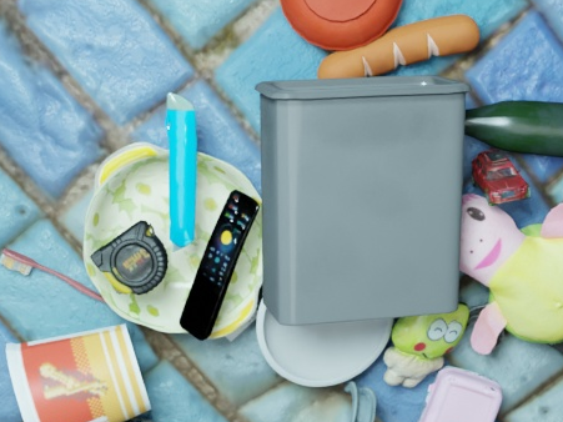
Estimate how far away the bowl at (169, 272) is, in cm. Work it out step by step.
Edges: (166, 149), (167, 334)
Physical size across the line of sight ≈ 18.8 cm
Size in the image = √((167 − 166)² + (334 − 149)²) = 185 px
Focal length ≈ 1150 px
Depth = focal length × physical size / size in the image = 1150 × 18.8 / 185 = 116.9 cm
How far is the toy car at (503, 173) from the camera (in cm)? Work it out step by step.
Edges: (480, 152), (514, 201)
Physical size across the line of sight ≈ 6.0 cm
Size in the image = √((514 − 480)² + (201 − 152)²) = 60 px
Depth = focal length × physical size / size in the image = 1150 × 6.0 / 60 = 115.0 cm
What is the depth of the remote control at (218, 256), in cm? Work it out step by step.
Edges: (245, 194), (191, 335)
Physical size across the line of sight ≈ 15.0 cm
Size in the image = √((245 − 191)² + (335 − 194)²) = 151 px
Depth = focal length × physical size / size in the image = 1150 × 15.0 / 151 = 114.2 cm
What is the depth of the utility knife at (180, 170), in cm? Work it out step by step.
Edges: (181, 96), (185, 246)
Physical size across the line of sight ≈ 14.6 cm
Size in the image = √((185 − 181)² + (246 − 96)²) = 150 px
Depth = focal length × physical size / size in the image = 1150 × 14.6 / 150 = 111.9 cm
